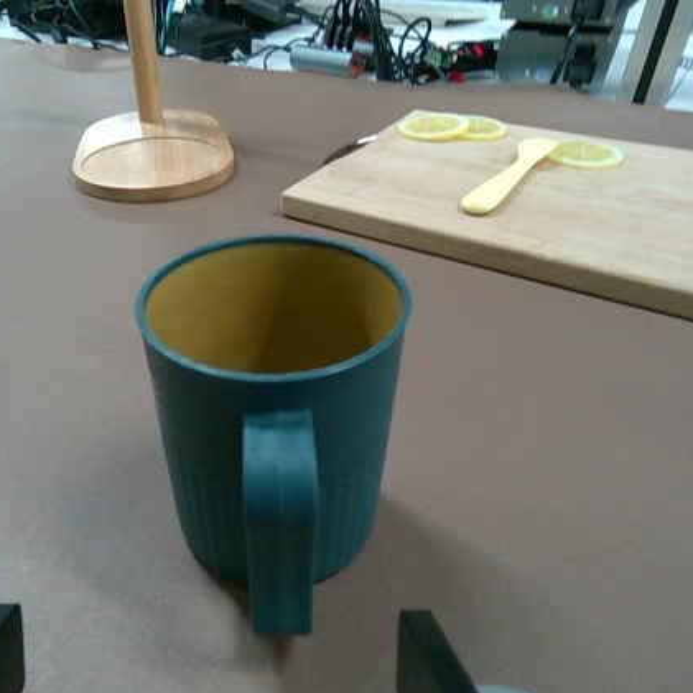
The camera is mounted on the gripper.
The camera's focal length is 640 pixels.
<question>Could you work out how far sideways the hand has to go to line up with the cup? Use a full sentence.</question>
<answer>The left/right gap between the gripper fingers and the cup measures 0.6 inches right.</answer>
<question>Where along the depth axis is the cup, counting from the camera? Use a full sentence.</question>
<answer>The camera sees the cup at a depth of 6.4 inches.</answer>
